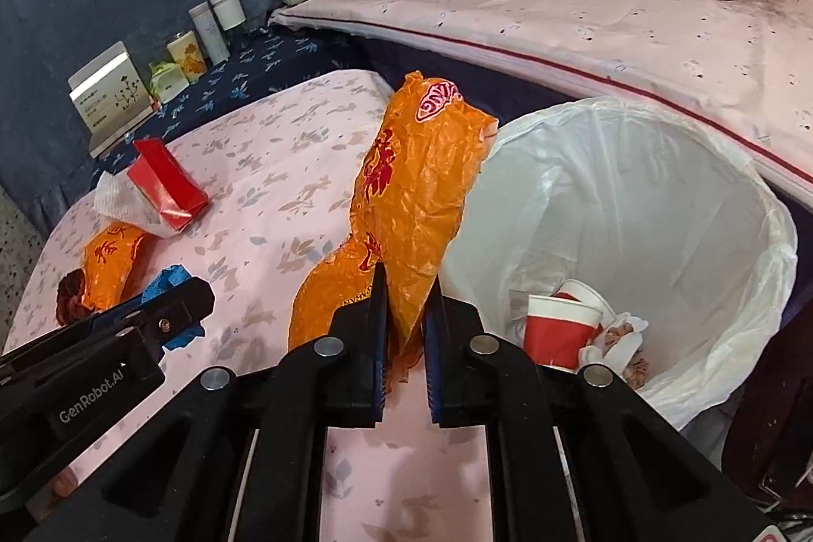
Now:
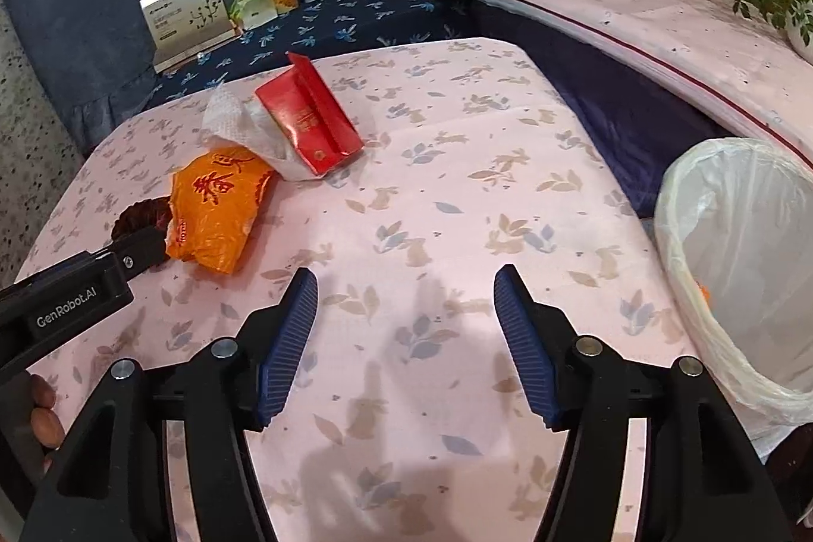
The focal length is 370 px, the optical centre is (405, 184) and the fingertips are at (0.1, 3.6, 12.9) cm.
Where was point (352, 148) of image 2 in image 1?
[195, 205]
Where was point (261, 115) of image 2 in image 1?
[137, 190]
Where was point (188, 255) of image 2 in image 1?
[92, 303]
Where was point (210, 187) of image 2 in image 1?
[102, 252]
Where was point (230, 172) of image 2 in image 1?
[116, 238]
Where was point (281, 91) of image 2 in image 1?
[141, 170]
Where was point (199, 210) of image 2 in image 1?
[96, 271]
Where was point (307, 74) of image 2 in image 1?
[157, 152]
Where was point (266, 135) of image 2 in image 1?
[142, 206]
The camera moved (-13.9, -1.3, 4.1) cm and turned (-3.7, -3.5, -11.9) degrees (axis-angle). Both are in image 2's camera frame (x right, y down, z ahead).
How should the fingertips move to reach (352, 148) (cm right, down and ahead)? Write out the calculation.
Match in image 1: (195, 205)
Lens distortion: too large to triangulate
Estimated depth ≈ 29.0 cm
Right of the camera = (x - centre x) * depth / focal length = (352 - 405) * 29.0 / 370 = -4.2 cm
Down from the camera = (y - centre y) * depth / focal length = (148 - 184) * 29.0 / 370 = -2.8 cm
From the fingertips = (right, down, depth) - fingertips = (-4.2, -2.8, 29.0) - (0.1, 3.6, 12.9) = (-4.3, -6.4, 16.1) cm
Between the fingers? no
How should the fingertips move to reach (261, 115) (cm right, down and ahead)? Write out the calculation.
Match in image 1: (137, 190)
Lens distortion: too large to triangulate
Estimated depth ≈ 27.9 cm
Right of the camera ≈ -11.7 cm
Down from the camera ≈ -5.6 cm
From the fingertips = (right, down, depth) - fingertips = (-11.7, -5.6, 27.9) - (0.1, 3.6, 12.9) = (-11.8, -9.2, 15.0) cm
Between the fingers? no
